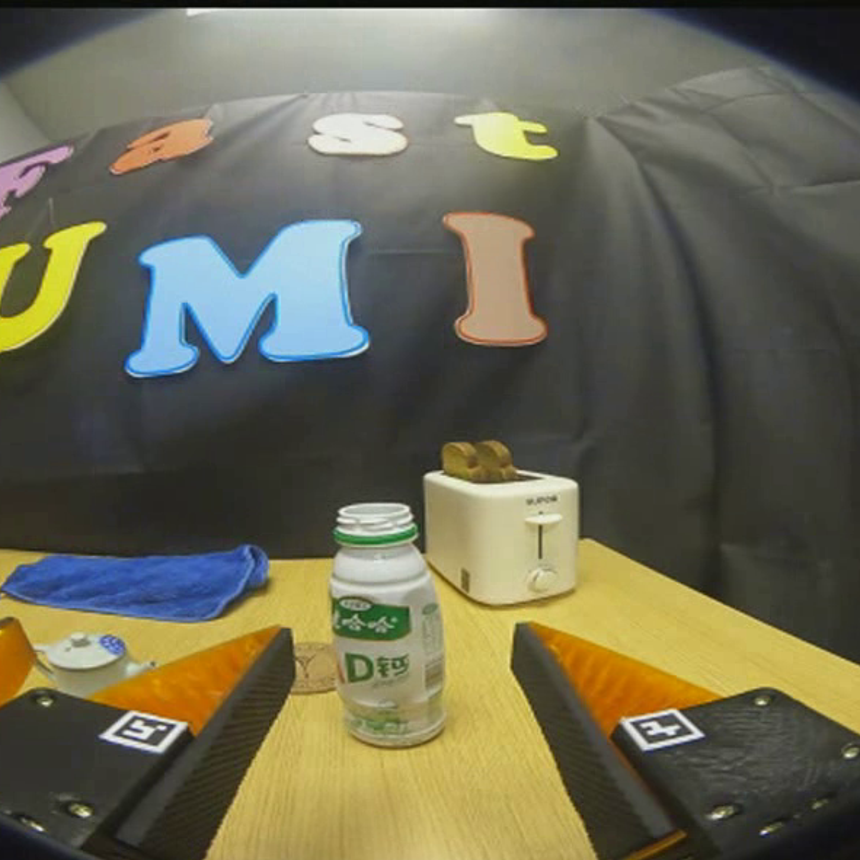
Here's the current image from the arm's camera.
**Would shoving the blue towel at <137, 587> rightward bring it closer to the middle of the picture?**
yes

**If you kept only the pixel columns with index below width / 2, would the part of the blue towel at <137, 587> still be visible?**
yes

